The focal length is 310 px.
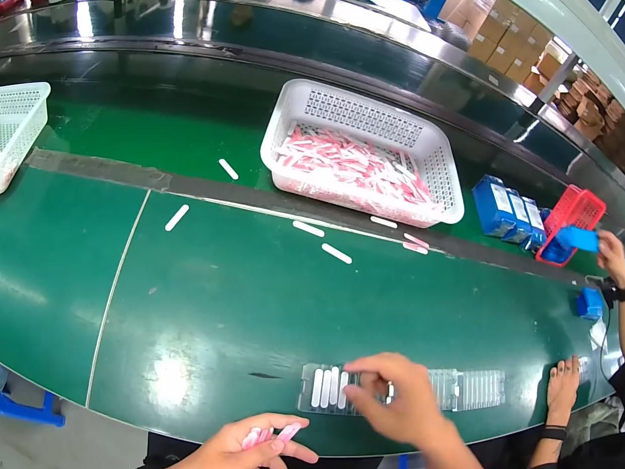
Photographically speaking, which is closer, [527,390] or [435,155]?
[527,390]

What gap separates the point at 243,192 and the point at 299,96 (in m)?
0.25

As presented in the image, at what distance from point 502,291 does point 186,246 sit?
0.59m

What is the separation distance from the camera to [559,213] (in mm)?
579

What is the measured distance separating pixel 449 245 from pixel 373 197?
18.8cm

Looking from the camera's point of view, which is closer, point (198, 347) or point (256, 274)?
point (198, 347)

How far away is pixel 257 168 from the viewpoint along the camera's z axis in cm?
53.0

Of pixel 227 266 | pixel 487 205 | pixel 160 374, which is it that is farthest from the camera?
pixel 487 205

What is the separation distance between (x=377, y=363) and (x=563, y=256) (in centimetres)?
68.5

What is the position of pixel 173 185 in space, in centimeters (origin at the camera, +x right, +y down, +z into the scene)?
(-22.4, -7.9, 46.2)

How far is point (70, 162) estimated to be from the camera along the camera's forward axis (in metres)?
0.42

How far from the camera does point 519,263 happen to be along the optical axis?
0.60m

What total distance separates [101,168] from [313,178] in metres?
0.37

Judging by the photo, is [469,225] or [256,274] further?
[469,225]

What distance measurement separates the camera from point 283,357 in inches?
15.26

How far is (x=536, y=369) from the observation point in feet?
1.55

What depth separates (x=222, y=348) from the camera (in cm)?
37.2

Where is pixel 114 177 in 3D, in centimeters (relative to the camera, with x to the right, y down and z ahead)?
(-33.4, -9.6, 43.9)

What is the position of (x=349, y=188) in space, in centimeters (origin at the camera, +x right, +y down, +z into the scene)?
(6.0, -7.4, 49.8)

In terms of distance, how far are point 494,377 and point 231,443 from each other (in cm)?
44.4

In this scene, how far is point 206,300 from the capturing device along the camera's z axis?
1.295ft

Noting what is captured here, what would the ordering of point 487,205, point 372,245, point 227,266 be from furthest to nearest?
point 487,205, point 372,245, point 227,266

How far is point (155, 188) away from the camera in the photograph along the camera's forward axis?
449 millimetres
